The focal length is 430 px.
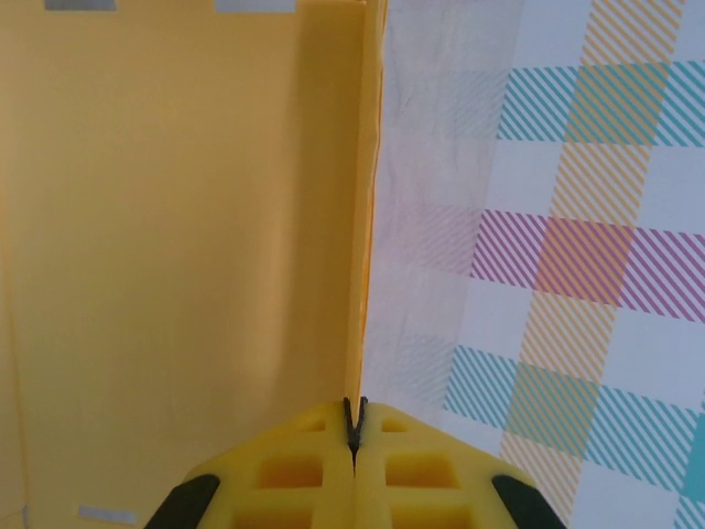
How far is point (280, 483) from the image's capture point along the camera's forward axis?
72mm

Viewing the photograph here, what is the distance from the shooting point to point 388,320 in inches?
14.42

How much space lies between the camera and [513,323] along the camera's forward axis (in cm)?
52.2

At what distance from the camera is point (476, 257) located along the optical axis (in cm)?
54.5

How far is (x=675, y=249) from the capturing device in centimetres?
44.4

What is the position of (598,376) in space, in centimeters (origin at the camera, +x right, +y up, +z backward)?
(27.9, -12.2, -47.6)

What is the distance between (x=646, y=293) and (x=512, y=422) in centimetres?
20.8

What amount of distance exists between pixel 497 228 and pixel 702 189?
0.203 m

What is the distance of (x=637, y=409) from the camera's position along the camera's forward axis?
0.458 metres

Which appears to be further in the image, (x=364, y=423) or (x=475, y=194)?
(x=475, y=194)

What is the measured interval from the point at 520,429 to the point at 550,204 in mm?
269

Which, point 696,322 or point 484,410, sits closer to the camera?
point 696,322

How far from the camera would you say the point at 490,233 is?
0.537 m

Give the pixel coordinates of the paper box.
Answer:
(187, 254)

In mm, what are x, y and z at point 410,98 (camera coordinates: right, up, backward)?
(48, 127, -328)

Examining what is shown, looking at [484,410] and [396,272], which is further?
[484,410]

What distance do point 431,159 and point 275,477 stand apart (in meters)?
0.347

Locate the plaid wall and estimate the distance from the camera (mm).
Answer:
(572, 254), 492 mm

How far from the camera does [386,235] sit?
0.335 m
